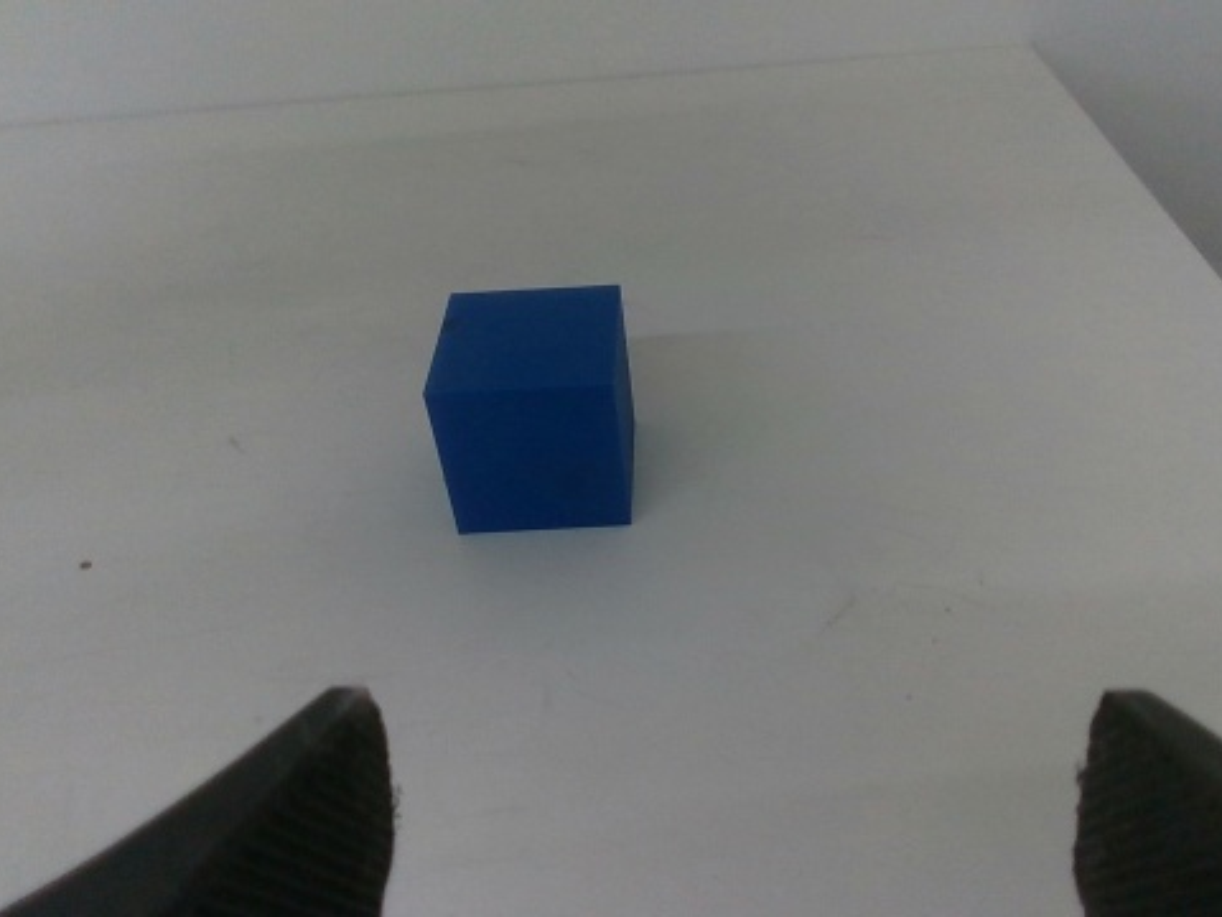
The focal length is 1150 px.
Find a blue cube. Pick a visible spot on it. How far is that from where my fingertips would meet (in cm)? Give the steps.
Where the fingertips would meet: pixel (731, 775), depth ≈ 11.9 cm
Blue cube: pixel (528, 393), depth ≈ 30.2 cm
Forward = object depth - fingertip depth = 30.2 - 11.9 = 18.3 cm
Right of the fingertips ≈ -4.2 cm
Down from the fingertips ≈ -5.1 cm
Straight-line distance = √(forward² + right² + down²) = √(18.3² + (-4.2)² + (-5.1)²) = 19.5 cm
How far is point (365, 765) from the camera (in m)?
0.109
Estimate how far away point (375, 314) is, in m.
0.435
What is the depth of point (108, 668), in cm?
30.3
